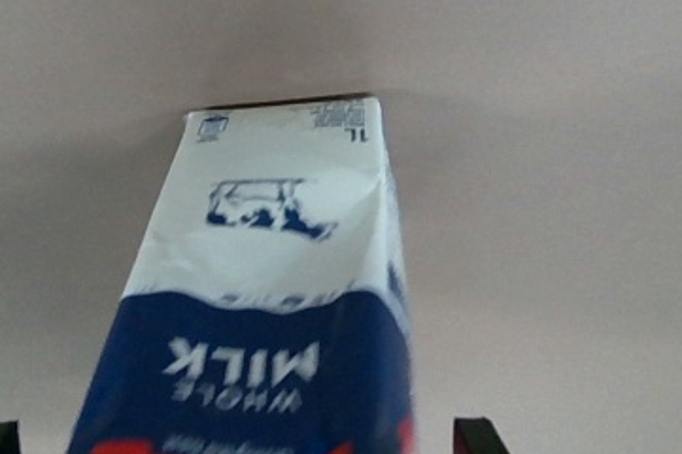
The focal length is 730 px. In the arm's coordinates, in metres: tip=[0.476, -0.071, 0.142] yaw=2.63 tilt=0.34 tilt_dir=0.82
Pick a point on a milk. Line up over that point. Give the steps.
Milk: at (265, 354)
Where the gripper would land: (285, 157)
Error right in the image: about 0.006 m (as if seen from straight overhead; perspective puts the point's pixel left of the landing spot)
Error up in the image: about 0.014 m (as if seen from straight overhead; perspective puts the point's pixel below the landing spot)
Image right, in the arm's axes = (cos(yaw), sin(yaw)) = (cos(2.63), sin(2.63)) = (-0.872, 0.490)
Image up, in the arm's axes = (-sin(yaw), cos(yaw)) = (-0.490, -0.872)
Move = error right * image right + error up * image up = 0.006 * (-0.872, 0.490) + 0.014 * (-0.490, -0.872) = (-0.012, -0.009) m
New position = tip + move = (0.476, -0.071) + (-0.012, -0.009) = (0.464, -0.080) m
Distance to move = sqrt((-0.012)^2 + (-0.009)^2) = 0.015 m
Already lined up (within 0.02 m)? 0.015 < 0.02, so yes
